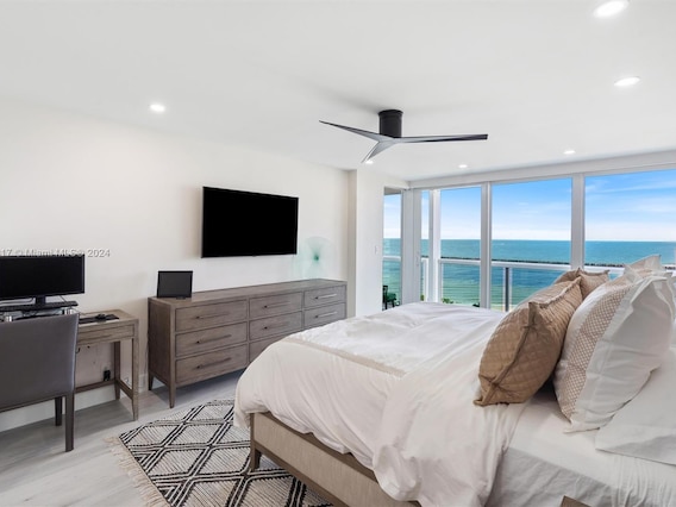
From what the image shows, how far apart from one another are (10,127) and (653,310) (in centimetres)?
386

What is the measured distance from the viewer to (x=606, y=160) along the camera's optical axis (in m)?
4.30

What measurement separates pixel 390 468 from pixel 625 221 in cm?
463

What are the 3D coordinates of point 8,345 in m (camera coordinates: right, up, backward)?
(-1.93, -0.54, -2.12)

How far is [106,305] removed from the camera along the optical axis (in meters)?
3.09

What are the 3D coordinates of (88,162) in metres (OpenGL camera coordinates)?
(-2.05, 0.75, -2.97)

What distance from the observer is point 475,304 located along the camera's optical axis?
552cm

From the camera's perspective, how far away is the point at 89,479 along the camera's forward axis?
2098 mm

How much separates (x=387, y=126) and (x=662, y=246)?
375 centimetres

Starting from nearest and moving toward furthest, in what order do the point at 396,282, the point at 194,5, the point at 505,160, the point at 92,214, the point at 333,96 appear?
the point at 194,5 < the point at 333,96 < the point at 92,214 < the point at 505,160 < the point at 396,282

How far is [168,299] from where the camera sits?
3217mm

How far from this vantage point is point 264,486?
6.68 feet

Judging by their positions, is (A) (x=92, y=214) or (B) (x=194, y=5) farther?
(A) (x=92, y=214)

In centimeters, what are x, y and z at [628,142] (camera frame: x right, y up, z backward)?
(289, 110, -359)

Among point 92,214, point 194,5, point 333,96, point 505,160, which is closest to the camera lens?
point 194,5

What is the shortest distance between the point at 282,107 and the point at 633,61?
217 cm

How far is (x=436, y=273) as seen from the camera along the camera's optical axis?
6.14 m

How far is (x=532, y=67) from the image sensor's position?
206 centimetres

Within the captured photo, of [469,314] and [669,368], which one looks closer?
[669,368]

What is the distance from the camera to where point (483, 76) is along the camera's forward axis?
85.9 inches

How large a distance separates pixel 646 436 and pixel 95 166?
3.74 metres

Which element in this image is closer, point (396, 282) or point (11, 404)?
point (11, 404)

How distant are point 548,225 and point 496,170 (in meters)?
1.04
